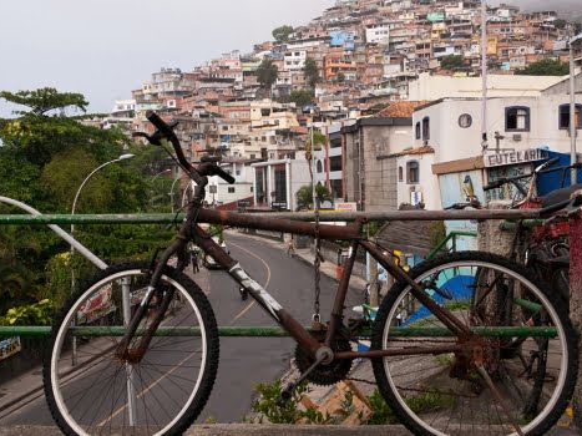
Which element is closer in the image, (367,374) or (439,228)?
(367,374)

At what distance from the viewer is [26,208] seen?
8.04 meters

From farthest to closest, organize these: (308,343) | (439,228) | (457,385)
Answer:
(439,228), (457,385), (308,343)

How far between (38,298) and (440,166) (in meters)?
16.9

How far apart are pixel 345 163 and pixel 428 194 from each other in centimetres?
1934

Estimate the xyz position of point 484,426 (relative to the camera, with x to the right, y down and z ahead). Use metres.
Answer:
(1.01, 1.09, 3.45)

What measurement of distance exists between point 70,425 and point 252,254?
159 ft

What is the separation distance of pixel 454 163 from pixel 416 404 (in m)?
19.6

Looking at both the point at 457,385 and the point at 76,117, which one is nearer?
the point at 457,385

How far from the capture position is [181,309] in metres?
3.27

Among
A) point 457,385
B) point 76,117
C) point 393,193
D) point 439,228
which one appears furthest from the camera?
point 393,193

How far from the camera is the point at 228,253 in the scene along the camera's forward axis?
3.48 metres

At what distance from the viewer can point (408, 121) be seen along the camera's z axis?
5022 centimetres

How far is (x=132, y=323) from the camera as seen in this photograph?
323 cm

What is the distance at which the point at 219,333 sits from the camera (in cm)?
330

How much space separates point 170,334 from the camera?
334cm

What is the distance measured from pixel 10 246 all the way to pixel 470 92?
3888 cm

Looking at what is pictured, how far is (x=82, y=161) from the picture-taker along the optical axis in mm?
34872

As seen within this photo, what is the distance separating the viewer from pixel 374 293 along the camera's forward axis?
945 cm

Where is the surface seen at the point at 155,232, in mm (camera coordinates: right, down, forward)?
(-6504, 686, 31165)

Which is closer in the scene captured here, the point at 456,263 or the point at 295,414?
the point at 456,263

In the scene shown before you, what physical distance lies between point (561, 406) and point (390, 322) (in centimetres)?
88

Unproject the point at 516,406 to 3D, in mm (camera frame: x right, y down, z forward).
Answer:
(1222, 1024, 3587)
